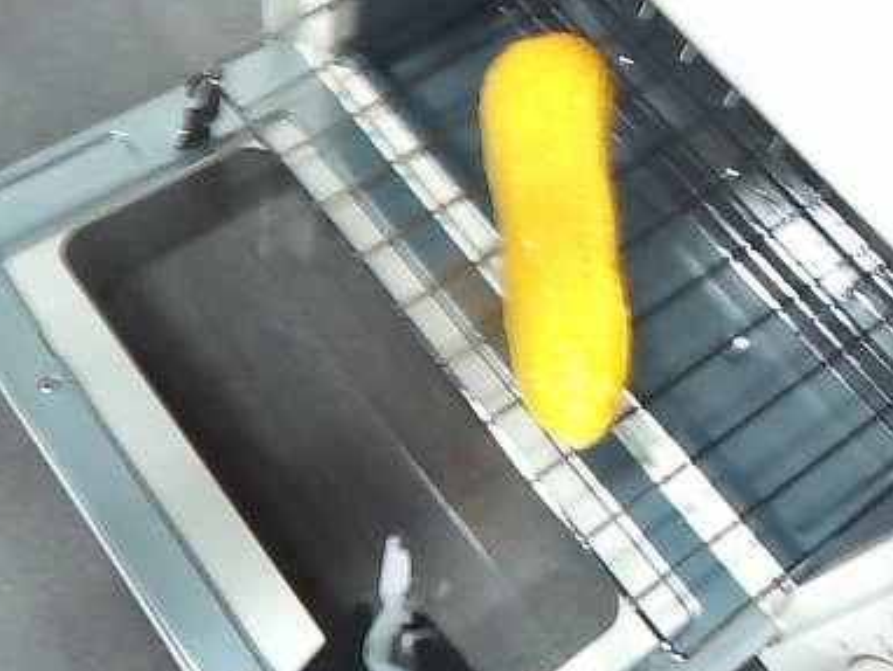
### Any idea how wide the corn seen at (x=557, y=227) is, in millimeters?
roughly 35 millimeters

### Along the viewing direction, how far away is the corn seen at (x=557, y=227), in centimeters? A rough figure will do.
About 31 centimeters from the camera.

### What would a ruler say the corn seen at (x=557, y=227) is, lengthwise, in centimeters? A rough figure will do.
Maybe 13 centimeters.

